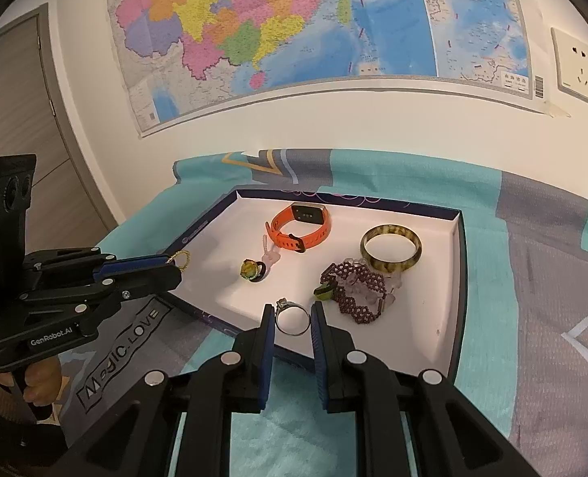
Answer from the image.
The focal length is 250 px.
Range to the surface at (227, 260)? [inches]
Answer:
10.8 inches.
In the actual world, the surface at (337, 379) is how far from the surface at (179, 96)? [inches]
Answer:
23.8 inches.
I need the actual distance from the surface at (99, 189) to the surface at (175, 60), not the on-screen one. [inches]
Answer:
43.2 inches.
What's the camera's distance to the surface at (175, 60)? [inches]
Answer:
15.5 inches.
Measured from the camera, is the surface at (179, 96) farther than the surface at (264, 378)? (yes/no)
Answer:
Yes.
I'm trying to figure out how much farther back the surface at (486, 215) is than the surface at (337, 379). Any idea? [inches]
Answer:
6.4 inches.
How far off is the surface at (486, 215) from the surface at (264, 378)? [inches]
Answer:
11.8 inches.
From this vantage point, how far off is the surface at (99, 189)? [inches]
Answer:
42.4 inches.
